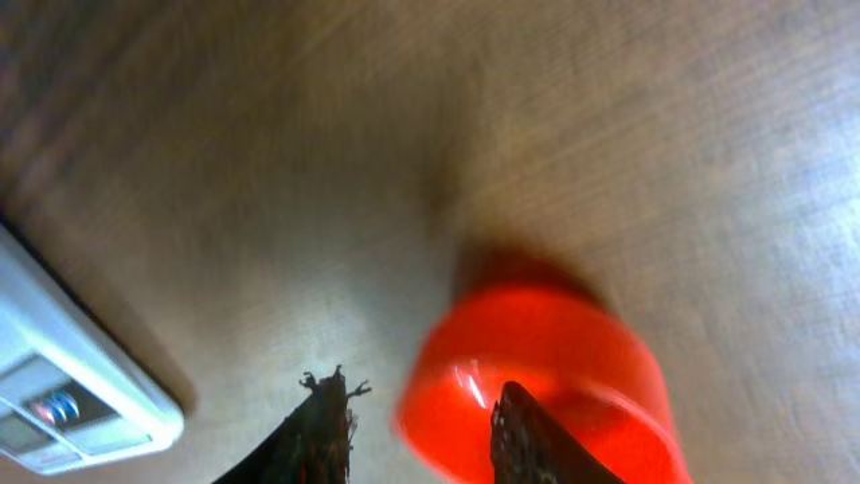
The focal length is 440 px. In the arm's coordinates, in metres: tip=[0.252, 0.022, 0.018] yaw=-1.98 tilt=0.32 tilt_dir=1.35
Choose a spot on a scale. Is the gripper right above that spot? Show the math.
Scale: pixel (88, 414)
Going straight down, the gripper lands at: (439, 369)
Offset right in the picture ≈ -0.152 m
Offset up in the picture ≈ -0.074 m
Picture right, in the arm's axes = (cos(yaw), sin(yaw)) = (cos(-1.98), sin(-1.98)) = (-0.398, -0.917)
Picture up, in the arm's axes = (-sin(yaw), cos(yaw)) = (0.917, -0.398)
Move = offset right · picture right + offset up · picture up = -0.152 · (-0.398, -0.917) + (-0.074) · (0.917, -0.398) = (-0.007, 0.169) m
New position = tip + move = (0.252, 0.022) + (-0.007, 0.169) = (0.245, 0.191) m
Length of the move = √((-0.007)² + 0.169²) = 0.169 m
Lined up (within 0.02 m)? 0.169 ≥ 0.02, so no
